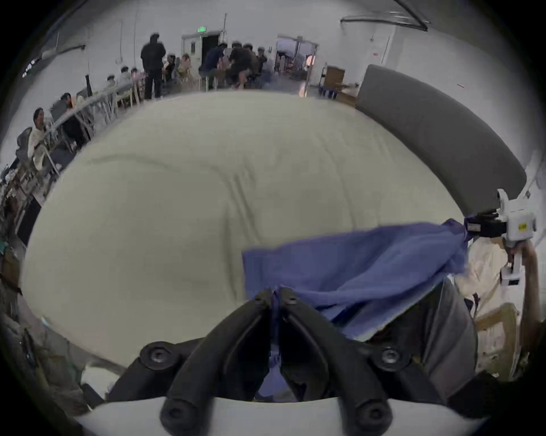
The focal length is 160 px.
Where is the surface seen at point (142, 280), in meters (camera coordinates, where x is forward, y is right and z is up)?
(0.179, -0.196, -0.093)

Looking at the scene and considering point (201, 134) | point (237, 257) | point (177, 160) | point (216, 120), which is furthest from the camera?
point (216, 120)

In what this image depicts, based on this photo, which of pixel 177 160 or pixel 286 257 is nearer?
pixel 286 257

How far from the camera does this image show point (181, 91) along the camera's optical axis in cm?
298.7

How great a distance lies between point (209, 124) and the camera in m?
0.501

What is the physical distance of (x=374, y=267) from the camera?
22.7 cm

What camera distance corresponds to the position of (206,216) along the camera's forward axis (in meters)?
0.263

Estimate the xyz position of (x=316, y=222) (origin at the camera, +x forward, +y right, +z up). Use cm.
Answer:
(28.7, 7.7, -0.8)

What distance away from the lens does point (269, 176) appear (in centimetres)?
34.9

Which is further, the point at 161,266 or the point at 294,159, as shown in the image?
the point at 294,159

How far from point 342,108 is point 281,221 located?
125.0cm

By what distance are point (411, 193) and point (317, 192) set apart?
0.396m

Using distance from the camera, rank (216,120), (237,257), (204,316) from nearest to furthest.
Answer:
(204,316) < (237,257) < (216,120)

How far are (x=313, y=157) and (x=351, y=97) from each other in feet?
15.333

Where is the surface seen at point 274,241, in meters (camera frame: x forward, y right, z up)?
(0.253, 0.002, -0.037)

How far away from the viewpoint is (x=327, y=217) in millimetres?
299

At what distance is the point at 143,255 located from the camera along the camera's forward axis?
0.201 metres

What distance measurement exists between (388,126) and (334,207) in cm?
116.4

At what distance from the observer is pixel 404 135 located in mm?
785

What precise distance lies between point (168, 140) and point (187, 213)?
1.115ft

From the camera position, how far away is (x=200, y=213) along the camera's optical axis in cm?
26.6

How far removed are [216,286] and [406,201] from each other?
1.758ft

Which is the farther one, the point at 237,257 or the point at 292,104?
the point at 292,104
